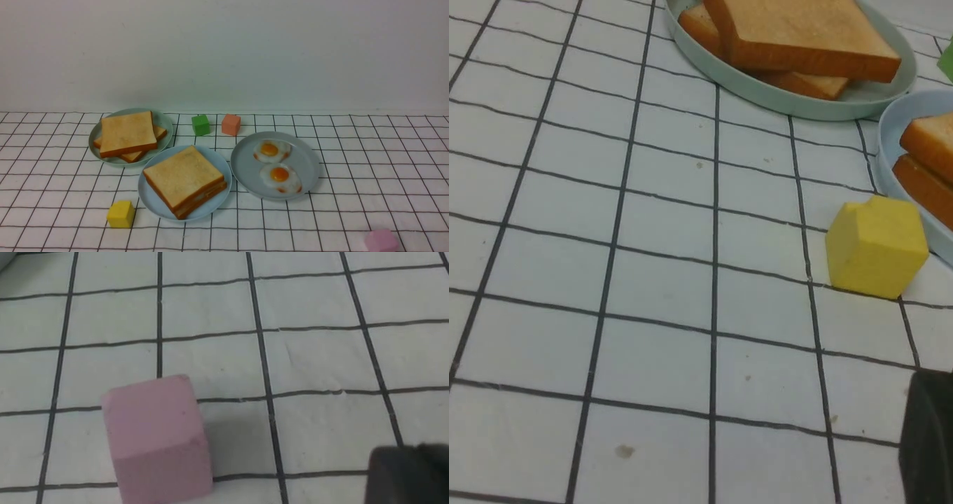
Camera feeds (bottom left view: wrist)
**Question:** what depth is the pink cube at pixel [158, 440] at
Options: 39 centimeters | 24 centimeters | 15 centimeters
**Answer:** 24 centimeters

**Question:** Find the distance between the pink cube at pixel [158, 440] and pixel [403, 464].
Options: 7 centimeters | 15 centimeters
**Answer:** 15 centimeters

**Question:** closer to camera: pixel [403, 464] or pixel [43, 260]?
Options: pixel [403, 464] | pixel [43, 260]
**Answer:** pixel [403, 464]

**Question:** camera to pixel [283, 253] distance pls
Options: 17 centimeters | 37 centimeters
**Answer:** 37 centimeters

